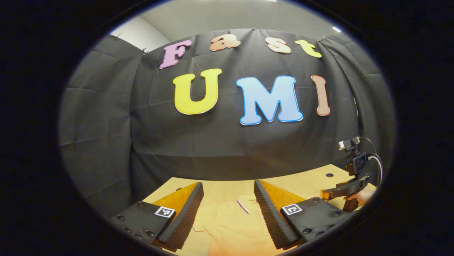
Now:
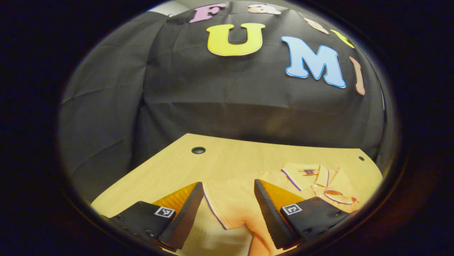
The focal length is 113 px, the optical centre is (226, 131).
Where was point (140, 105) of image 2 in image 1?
[131, 153]
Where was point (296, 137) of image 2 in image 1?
[256, 174]
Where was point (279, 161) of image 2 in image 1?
[237, 197]
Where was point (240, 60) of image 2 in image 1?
[201, 118]
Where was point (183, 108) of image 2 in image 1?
[165, 159]
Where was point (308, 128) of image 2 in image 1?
[265, 165]
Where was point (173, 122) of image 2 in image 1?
[159, 169]
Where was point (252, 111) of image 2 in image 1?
[215, 160]
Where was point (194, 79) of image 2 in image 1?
[169, 136]
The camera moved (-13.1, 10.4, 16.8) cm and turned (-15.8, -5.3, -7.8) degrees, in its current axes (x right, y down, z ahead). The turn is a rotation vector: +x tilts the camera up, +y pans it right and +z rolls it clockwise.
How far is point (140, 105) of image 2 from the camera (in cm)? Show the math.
In image 1: (131, 153)
Lens distortion: too large to triangulate
Depth ≈ 61.8 cm
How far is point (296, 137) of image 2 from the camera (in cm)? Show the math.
In image 1: (256, 174)
Lens distortion: too large to triangulate
Depth ≈ 46.5 cm
